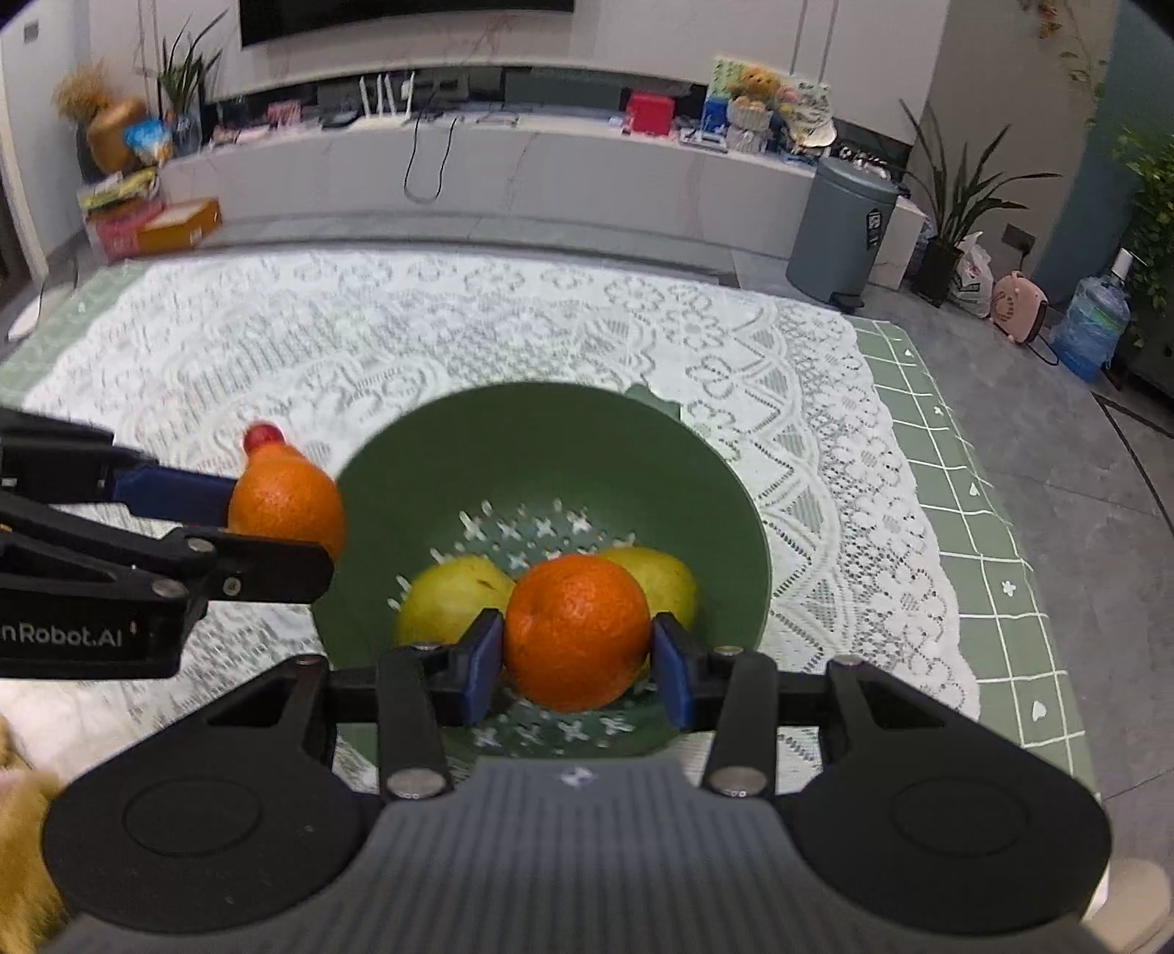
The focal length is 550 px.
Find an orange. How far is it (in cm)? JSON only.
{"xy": [577, 614], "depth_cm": 12.8}
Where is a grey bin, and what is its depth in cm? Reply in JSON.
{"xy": [850, 203], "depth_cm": 119.7}
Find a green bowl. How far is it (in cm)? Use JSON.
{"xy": [519, 475], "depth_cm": 31.7}
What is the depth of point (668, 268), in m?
1.466
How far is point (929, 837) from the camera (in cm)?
4.1
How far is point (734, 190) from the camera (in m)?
1.445
